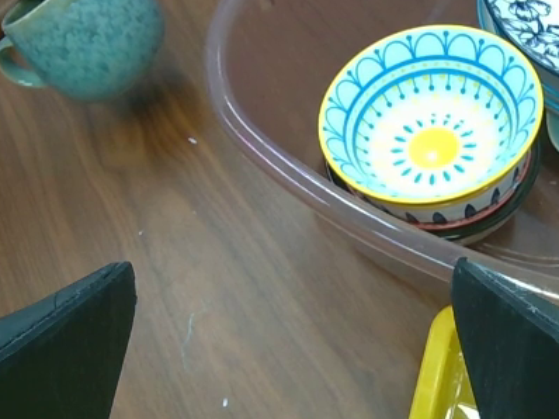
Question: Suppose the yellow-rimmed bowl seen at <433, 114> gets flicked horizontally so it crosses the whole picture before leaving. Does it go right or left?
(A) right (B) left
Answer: (B) left

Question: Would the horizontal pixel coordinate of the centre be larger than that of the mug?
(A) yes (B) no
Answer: (A) yes

